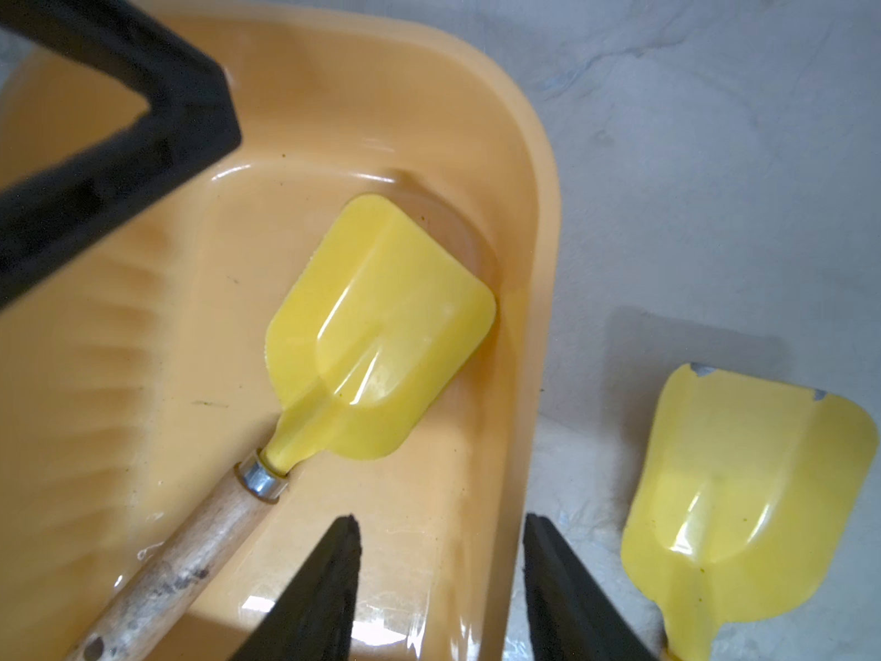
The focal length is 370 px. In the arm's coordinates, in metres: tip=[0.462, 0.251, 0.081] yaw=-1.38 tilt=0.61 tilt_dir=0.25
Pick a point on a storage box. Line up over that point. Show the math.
Storage box: pixel (57, 402)
Where the gripper would land: (447, 482)
Offset right in the image ≈ -0.136 m
Offset up in the image ≈ 0.029 m
Image right, in the arm's axes = (cos(yaw), sin(yaw)) = (cos(-1.38), sin(-1.38)) = (0.190, -0.982)
Image up, in the arm's axes = (-sin(yaw), cos(yaw)) = (0.982, 0.190)
Move = offset right · image right + offset up · image up = -0.136 · (0.190, -0.982) + 0.029 · (0.982, 0.190) = (0.003, 0.139) m
Goal = tip + move = (0.462, 0.251) + (0.003, 0.139) = (0.465, 0.390) m
Distance to move = √(0.003² + 0.139²) = 0.139 m
Lined up before moving (within 0.02 m)? 0.139 ≥ 0.02, so no
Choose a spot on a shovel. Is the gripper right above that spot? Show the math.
Shovel: pixel (374, 327)
Where the gripper would land: (447, 482)
Offset right in the image ≈ -0.027 m
Offset up in the image ≈ 0.056 m
Image right, in the arm's axes = (cos(yaw), sin(yaw)) = (cos(-1.38), sin(-1.38)) = (0.190, -0.982)
Image up, in the arm's axes = (-sin(yaw), cos(yaw)) = (0.982, 0.190)
Move = offset right · image right + offset up · image up = -0.027 · (0.190, -0.982) + 0.056 · (0.982, 0.190) = (0.050, 0.037) m
Goal = tip + move = (0.462, 0.251) + (0.050, 0.037) = (0.512, 0.288) m
Distance to move = √(0.050² + 0.037²) = 0.062 m
Lined up (within 0.02 m)? 0.062 ≥ 0.02, so no
